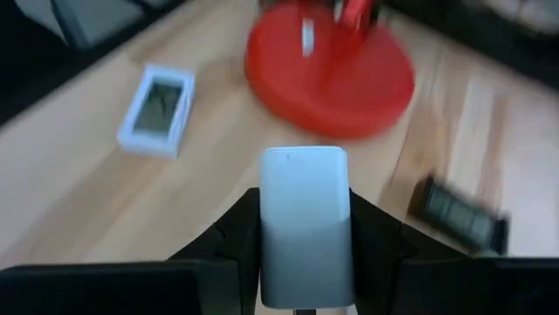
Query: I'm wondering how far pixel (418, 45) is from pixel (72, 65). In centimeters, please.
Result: 32.5
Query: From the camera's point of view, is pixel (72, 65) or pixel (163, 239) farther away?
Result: pixel (72, 65)
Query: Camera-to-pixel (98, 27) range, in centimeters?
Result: 23.6
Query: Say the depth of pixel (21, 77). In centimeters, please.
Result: 19.8
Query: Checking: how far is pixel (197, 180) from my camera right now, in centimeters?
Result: 18.4
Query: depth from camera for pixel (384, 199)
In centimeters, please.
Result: 20.1
